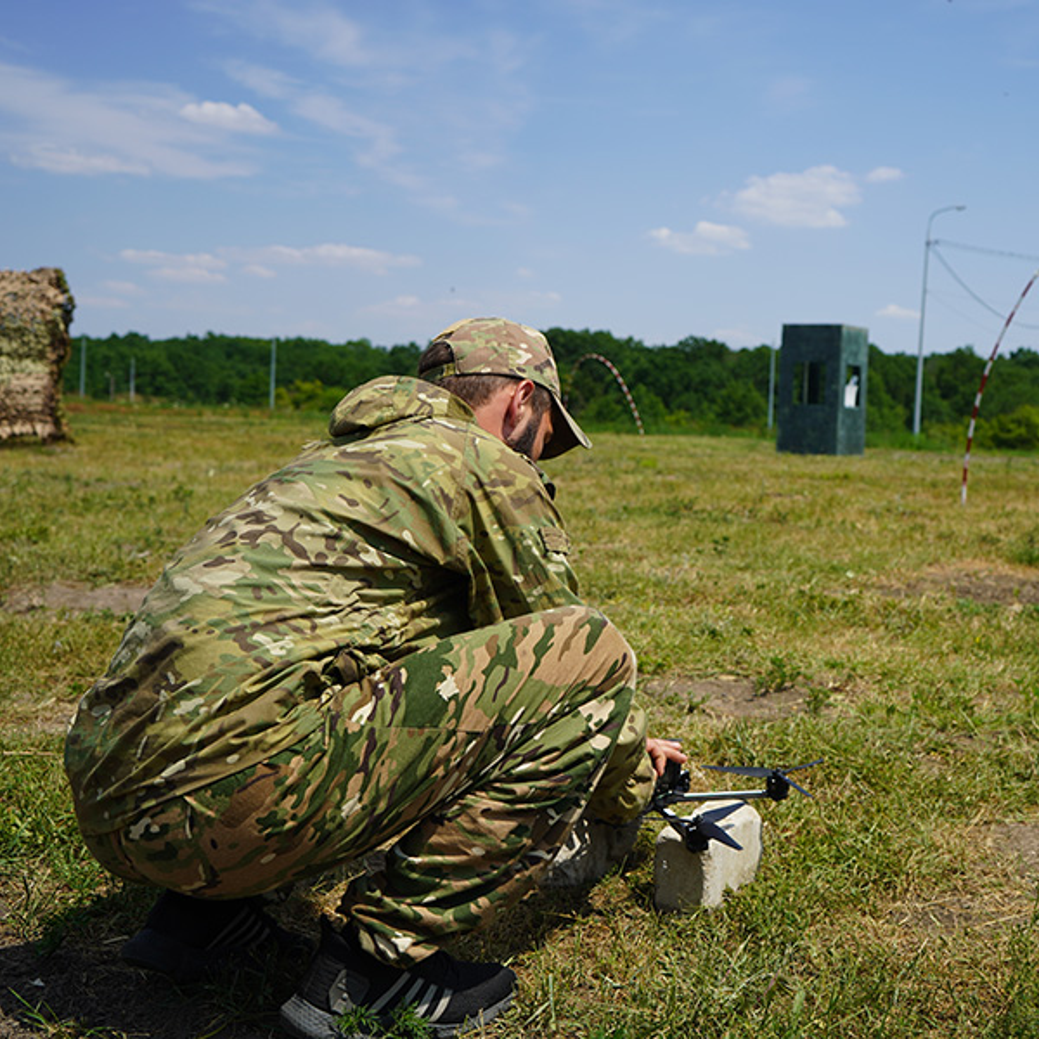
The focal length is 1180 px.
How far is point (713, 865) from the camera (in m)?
3.143
